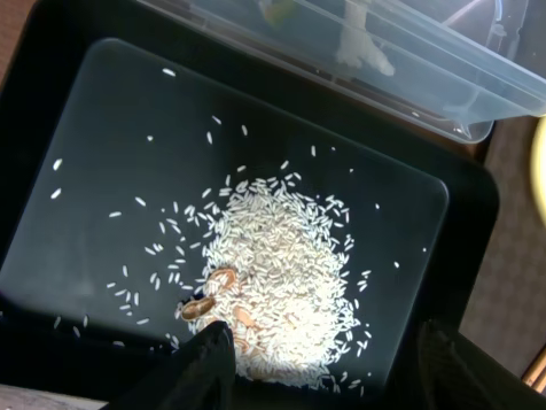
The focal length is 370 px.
**How far is the black tray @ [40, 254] displaced sideways from the gripper fingers? Answer in cm.**
15.3 centimeters left

**how far away is the black tray from the camera in this shot
Answer in cm.**
20.1 centimeters

